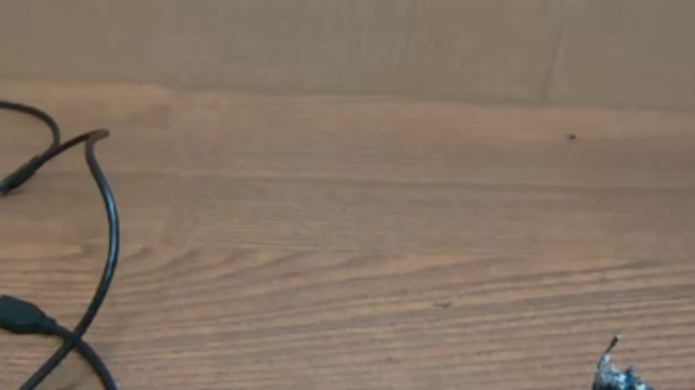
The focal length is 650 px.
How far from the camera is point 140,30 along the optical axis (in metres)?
0.572

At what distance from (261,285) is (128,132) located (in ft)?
0.704

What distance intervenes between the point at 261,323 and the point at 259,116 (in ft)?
0.854

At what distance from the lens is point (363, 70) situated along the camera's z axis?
0.623m

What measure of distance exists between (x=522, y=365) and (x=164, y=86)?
0.410m

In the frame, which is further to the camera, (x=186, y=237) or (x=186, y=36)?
(x=186, y=36)

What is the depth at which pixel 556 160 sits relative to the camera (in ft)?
1.840

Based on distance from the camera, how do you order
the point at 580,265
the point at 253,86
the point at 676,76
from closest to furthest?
the point at 580,265 < the point at 253,86 < the point at 676,76

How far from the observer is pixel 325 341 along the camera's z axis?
1.129 ft

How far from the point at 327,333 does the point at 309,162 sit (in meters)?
0.186

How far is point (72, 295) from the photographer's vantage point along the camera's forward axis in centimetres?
34.6

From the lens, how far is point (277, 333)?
13.58 inches

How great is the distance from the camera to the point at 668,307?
0.408 m

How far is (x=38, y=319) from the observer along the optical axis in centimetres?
31.9

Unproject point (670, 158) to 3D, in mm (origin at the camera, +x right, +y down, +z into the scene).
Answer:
(279, -33, 591)

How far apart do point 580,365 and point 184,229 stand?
243 millimetres

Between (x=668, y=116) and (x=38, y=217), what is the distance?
0.592 meters

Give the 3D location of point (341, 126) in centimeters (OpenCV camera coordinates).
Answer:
(-0.6, -6.0, 56.6)

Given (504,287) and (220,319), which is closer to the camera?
(220,319)

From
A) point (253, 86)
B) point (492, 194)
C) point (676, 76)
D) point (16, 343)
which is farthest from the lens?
point (676, 76)

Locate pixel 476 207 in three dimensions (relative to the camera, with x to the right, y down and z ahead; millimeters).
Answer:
(92, 9, 479)

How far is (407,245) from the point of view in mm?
428

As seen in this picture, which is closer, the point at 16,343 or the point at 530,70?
the point at 16,343
